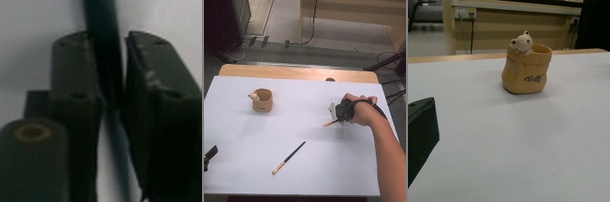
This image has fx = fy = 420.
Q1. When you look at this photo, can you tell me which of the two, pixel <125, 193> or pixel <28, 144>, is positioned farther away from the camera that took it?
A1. pixel <125, 193>

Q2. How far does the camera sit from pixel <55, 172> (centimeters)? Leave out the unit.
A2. 6.2

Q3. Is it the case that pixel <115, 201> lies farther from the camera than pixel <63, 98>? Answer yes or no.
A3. yes

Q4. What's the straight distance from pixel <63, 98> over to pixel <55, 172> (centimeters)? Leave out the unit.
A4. 1.5

